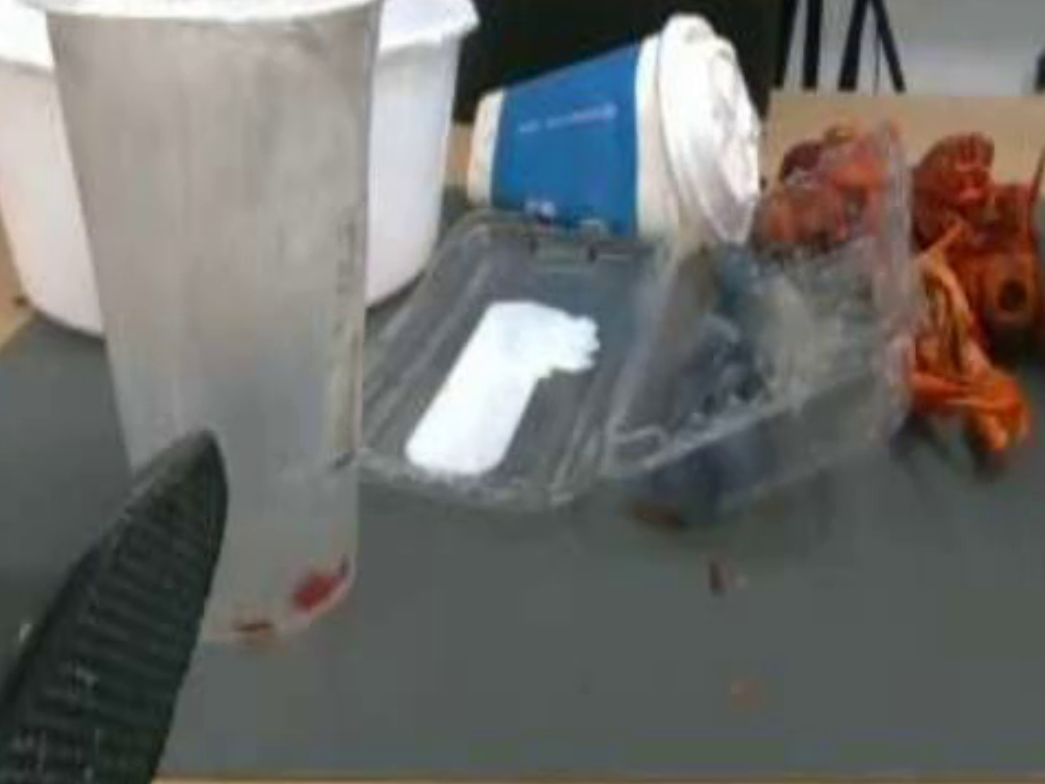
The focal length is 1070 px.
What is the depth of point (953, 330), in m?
0.41
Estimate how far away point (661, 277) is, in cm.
48.5
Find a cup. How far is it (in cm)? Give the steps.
Location: (635, 141)
Edge pixels: (488, 94), (757, 145)
Size in pixels = √((757 − 488)² + (145 − 94)²) = 274 px
Physical size ≈ 13.9 cm
Distance from the camera = focal length × physical size ÷ size in pixels = 1070 × 13.9 ÷ 274 = 54.3 cm
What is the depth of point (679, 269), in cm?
49.2
